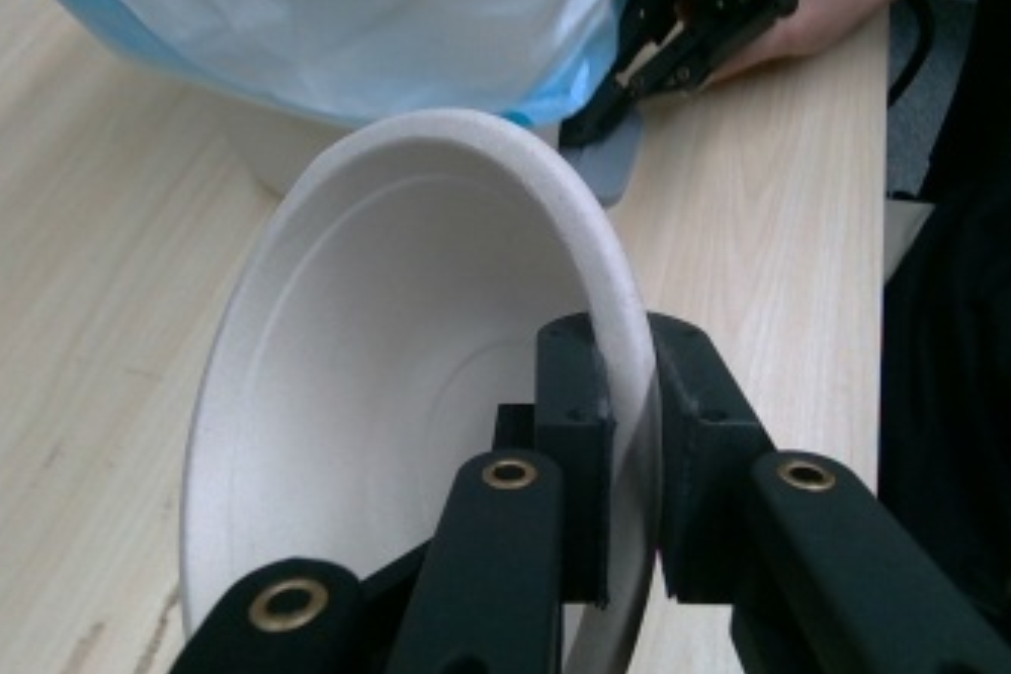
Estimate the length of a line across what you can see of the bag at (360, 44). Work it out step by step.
Real size: about 17.9 cm
Edge pixels: (107, 44), (614, 44)
Size in pixels = 614 - 107 = 507 px
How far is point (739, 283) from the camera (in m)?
0.325
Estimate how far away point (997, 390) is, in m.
0.342
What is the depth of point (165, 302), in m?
0.318
